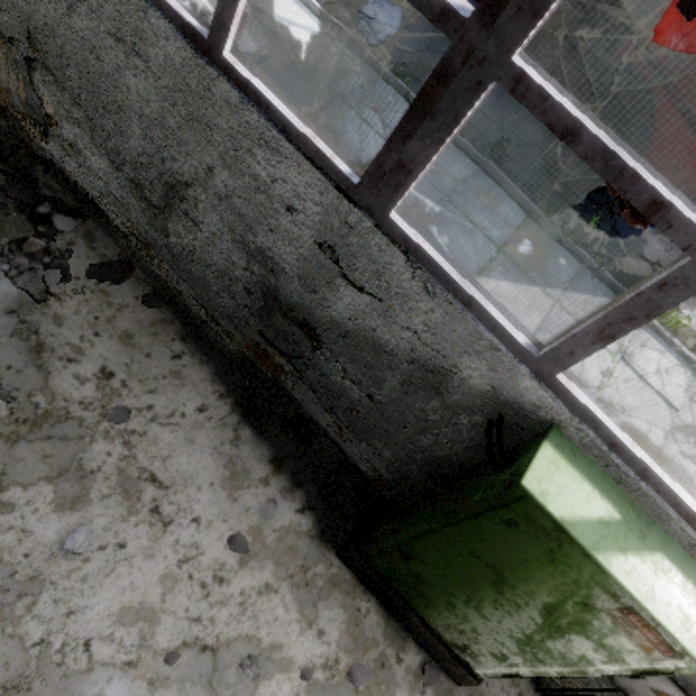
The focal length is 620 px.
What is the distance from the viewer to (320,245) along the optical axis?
13.2ft

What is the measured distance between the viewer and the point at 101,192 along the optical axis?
535 centimetres

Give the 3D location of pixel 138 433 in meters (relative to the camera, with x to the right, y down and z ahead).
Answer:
(-1.72, 0.65, 5.18)

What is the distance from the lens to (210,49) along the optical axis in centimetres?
360

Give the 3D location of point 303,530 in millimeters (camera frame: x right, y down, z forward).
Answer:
(-383, 1469, 5441)

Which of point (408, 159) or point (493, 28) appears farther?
point (408, 159)

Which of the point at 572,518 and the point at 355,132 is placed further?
the point at 355,132

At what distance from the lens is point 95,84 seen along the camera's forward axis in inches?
175

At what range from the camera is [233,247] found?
182 inches

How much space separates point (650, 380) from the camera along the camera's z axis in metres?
8.10

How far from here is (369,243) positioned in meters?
3.74

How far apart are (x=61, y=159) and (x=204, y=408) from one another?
2.62m

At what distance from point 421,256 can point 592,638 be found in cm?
246

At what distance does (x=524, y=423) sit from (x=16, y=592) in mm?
3576

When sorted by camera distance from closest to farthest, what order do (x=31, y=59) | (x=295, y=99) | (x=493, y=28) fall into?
1. (x=493, y=28)
2. (x=31, y=59)
3. (x=295, y=99)

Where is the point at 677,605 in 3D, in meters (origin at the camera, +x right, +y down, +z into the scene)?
(1.73, 1.32, 3.52)

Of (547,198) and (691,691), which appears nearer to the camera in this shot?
(691,691)

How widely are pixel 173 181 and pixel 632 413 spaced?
609cm

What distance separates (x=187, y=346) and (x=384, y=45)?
6.13 metres

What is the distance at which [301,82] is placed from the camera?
7940 mm

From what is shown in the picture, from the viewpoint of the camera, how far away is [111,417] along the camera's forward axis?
512 centimetres

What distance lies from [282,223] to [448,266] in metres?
1.22

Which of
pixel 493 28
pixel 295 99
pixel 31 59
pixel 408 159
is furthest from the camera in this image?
pixel 295 99
